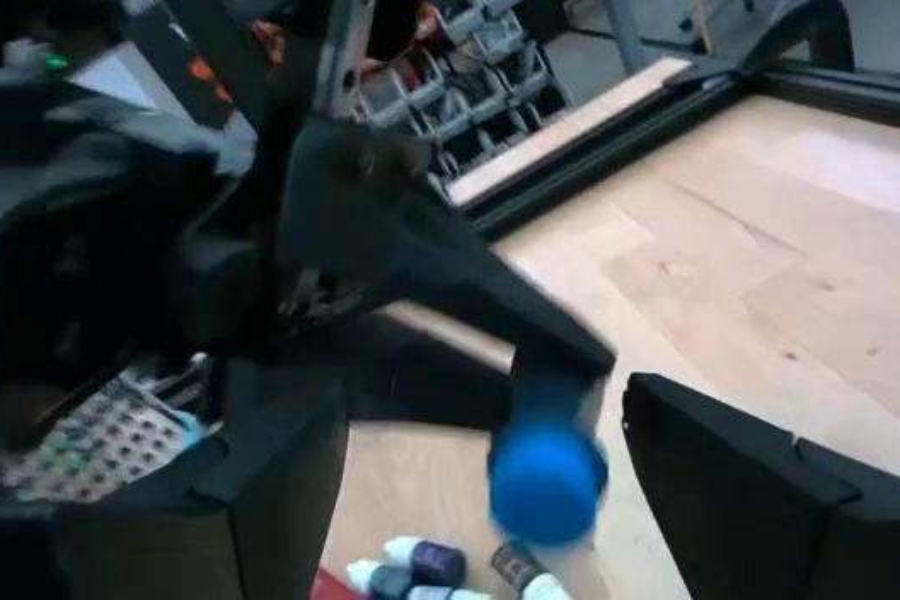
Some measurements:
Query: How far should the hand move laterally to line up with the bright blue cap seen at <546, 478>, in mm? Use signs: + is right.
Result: 7
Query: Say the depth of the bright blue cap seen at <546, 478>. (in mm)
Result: 81
